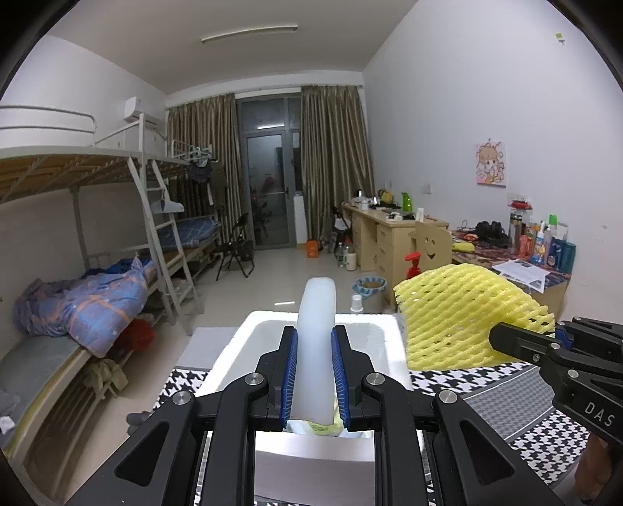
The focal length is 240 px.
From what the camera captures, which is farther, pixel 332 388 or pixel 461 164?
pixel 461 164

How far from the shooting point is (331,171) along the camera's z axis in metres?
3.407

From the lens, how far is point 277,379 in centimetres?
7.8

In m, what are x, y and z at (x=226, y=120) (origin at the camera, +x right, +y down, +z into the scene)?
(-1.340, -2.297, 2.962)

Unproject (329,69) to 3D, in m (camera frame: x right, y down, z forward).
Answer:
(0.257, -3.237, 2.821)

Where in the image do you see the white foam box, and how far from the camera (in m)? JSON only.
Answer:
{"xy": [249, 338], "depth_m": 0.234}

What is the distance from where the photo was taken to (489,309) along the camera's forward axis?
0.379 ft

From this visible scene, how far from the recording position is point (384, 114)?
8.469ft

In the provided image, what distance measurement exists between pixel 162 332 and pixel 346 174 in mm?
3192

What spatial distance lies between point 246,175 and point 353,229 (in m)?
1.901

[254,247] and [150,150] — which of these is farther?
[254,247]

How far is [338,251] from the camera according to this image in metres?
3.101

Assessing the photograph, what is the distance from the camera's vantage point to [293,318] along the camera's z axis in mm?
264

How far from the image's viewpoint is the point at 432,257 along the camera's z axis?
45.21 inches

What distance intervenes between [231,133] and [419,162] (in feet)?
8.934

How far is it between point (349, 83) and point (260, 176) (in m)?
2.153

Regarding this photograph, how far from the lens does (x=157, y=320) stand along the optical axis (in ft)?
5.668

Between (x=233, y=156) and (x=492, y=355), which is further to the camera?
(x=233, y=156)
